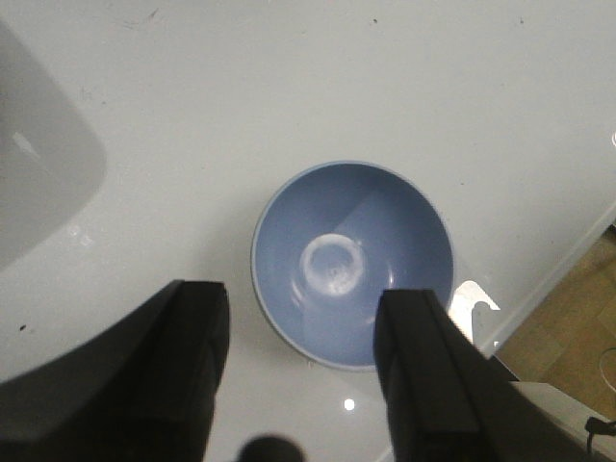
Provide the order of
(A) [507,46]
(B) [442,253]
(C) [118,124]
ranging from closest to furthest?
(B) [442,253]
(C) [118,124]
(A) [507,46]

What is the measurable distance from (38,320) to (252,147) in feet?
0.654

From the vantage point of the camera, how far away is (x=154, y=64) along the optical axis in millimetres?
395

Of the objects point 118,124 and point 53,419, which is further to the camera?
point 118,124

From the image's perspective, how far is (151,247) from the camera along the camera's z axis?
0.356 meters

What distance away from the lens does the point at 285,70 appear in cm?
40.7

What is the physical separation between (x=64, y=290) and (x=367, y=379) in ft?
0.751

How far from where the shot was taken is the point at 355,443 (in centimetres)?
33.4

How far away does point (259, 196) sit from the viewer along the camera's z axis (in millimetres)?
374

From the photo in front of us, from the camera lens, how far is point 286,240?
1.080 ft

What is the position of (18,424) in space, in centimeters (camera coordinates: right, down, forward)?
(-3.8, 2.8, 6.2)

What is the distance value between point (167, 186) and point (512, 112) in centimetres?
29.9

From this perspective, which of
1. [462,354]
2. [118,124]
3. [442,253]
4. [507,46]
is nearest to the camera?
[462,354]

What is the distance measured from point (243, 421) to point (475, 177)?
0.862 feet

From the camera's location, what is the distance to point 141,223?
0.360 m

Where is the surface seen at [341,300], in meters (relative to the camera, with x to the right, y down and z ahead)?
(0.024, 0.066, 0.343)

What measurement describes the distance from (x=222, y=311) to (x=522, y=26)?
43.9 cm

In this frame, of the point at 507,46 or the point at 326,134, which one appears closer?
the point at 326,134

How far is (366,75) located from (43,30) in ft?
0.891

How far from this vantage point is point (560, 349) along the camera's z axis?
1.110 meters

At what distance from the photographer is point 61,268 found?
34.7 centimetres

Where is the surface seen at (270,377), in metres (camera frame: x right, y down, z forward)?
(-0.027, 0.120, 0.340)

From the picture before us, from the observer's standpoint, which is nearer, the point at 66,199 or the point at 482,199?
the point at 66,199
